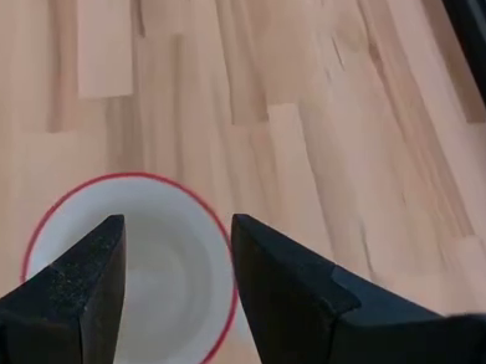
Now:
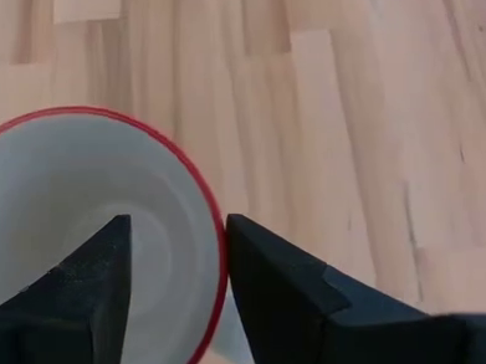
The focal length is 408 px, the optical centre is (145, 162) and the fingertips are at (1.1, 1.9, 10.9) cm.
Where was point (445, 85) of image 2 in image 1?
[388, 145]
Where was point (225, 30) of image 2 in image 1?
[216, 105]
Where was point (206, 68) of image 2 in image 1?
[203, 136]
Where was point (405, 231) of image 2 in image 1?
[364, 262]
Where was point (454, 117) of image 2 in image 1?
[395, 170]
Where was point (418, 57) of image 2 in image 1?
[366, 125]
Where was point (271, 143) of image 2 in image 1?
[256, 195]
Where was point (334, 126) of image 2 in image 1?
[305, 179]
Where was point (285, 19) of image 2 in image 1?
[263, 95]
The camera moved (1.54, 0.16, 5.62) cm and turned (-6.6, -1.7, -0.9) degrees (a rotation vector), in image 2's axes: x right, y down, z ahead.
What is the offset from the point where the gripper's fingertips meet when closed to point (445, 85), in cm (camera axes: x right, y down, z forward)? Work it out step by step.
Same point in image 1: (388, 145)
Lens distortion: small
With the camera's turn undone = (388, 145) rotated by (6.6, 1.7, 0.9) degrees = (408, 101)
Parallax in x = 408 - 445 = -37 px
Pixels from centre = 408 - 145 = 263 px
Depth = (focal length × move right - pixels from centre × move ahead) / parallax = (408 × 1.54 - 263 × 5.62) / (-37) = (628.32 - 1478.06) / (-37) = -849.74 / (-37) = 23.0 cm
Right of the camera ≈ 17.1 cm
Down from the camera ≈ -4.4 cm
Offset = (right, down, depth) - fingertips = (17.1, -4.4, 23.0) - (1.1, 1.9, 10.9) = (16.0, -6.3, 12.1) cm
Between the fingers? no
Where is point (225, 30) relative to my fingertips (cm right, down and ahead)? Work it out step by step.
Same point in image 1: (216, 105)
Lens distortion: small
With the camera's turn undone = (216, 105) rotated by (6.6, 1.7, 0.9) degrees = (232, 57)
Parallax in y = 57 - 30 = 27 px
Pixels from centre = 57 - 162 = -105 px
Depth = (focal length × move down - pixels from centre × move ahead) / parallax = (408 × 0.16 - (-105) × 5.62) / 27 = (65.28 - (-590.1)) / 27 = 655.38 / 27 = 24.3 cm
Right of the camera = (x - centre x) × depth / focal length = (225 - 145) × 24.3 / 408 = 4.8 cm
Down from the camera = (y - centre y) × depth / focal length = (30 - 162) × 24.3 / 408 = -7.9 cm
Offset = (right, down, depth) - fingertips = (4.8, -7.9, 24.3) - (1.1, 1.9, 10.9) = (3.7, -9.8, 13.4) cm
Between the fingers? no
